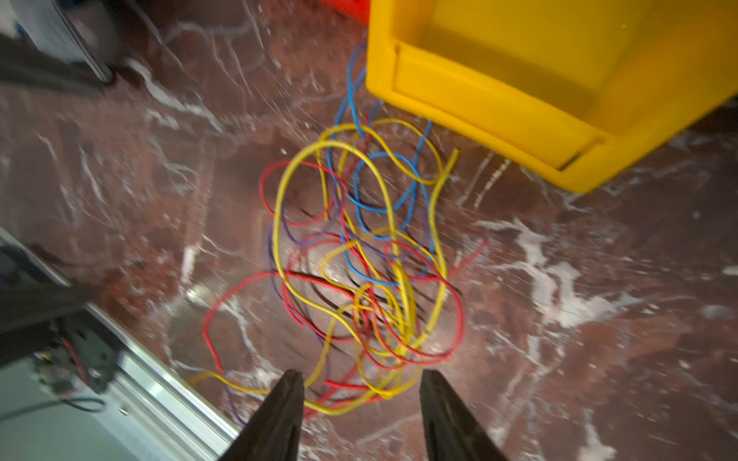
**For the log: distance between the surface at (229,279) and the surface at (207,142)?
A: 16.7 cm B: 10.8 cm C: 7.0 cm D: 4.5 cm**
B

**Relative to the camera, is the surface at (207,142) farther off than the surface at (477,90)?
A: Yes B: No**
A

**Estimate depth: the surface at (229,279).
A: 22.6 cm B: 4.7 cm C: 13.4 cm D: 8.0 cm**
A

